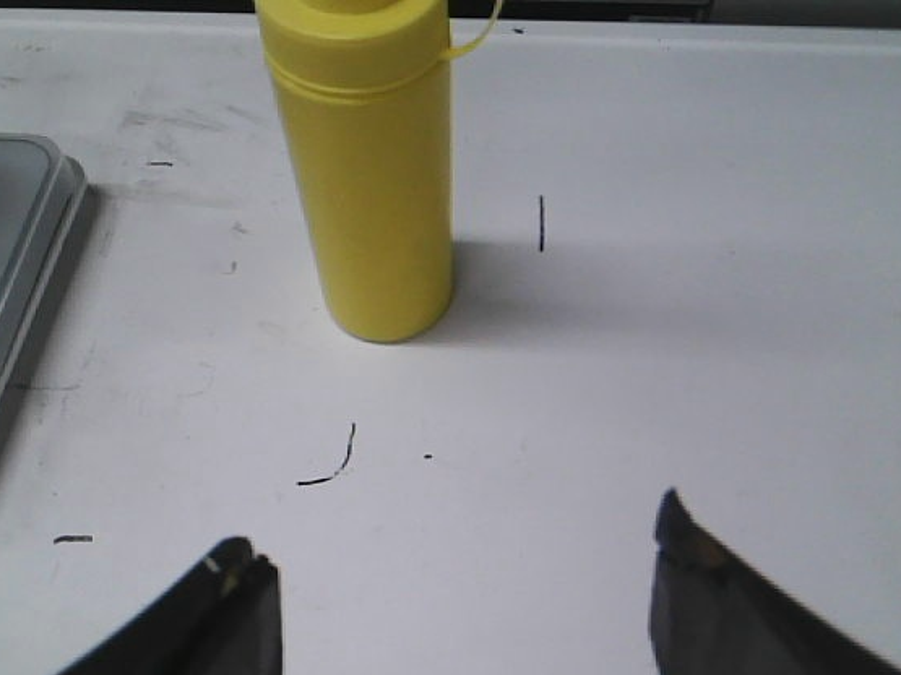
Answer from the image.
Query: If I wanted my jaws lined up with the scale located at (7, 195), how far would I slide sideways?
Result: 21.0 centimetres left, roughly.
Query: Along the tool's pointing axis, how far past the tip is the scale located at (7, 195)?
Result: Around 28.4 centimetres forward.
